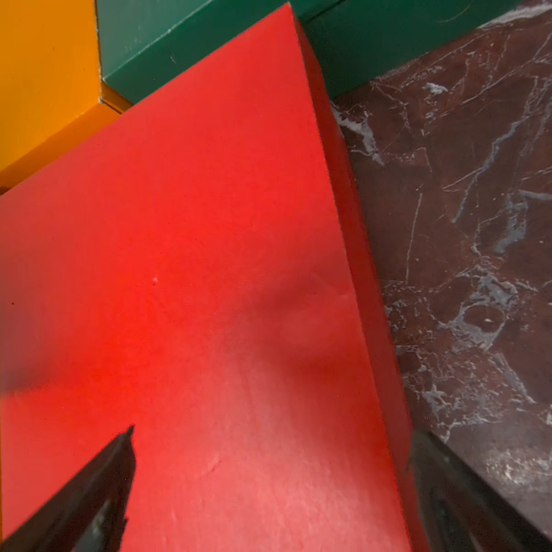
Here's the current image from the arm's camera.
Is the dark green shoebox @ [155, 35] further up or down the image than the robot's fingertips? up
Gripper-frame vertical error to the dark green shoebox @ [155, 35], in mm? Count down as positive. -121
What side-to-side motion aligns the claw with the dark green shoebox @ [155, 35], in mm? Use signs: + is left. 69
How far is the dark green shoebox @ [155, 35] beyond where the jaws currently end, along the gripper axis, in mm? 153
